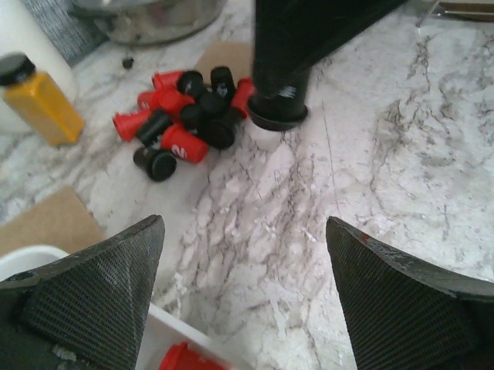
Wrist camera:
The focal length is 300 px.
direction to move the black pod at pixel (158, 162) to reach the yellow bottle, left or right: left
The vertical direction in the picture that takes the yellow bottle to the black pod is down.
